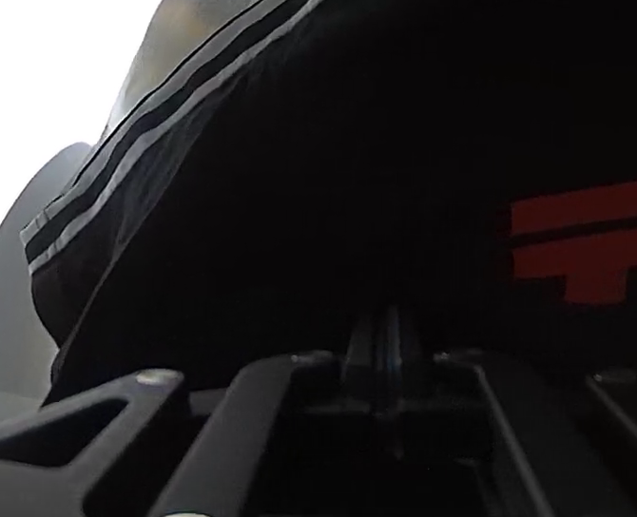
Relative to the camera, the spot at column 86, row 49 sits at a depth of 33.3 cm.
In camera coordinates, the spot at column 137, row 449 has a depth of 8.4 cm.
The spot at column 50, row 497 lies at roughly 7.1 cm from the camera.
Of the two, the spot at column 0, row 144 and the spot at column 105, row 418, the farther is the spot at column 0, row 144.
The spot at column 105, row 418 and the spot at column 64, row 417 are 0.6 cm apart.
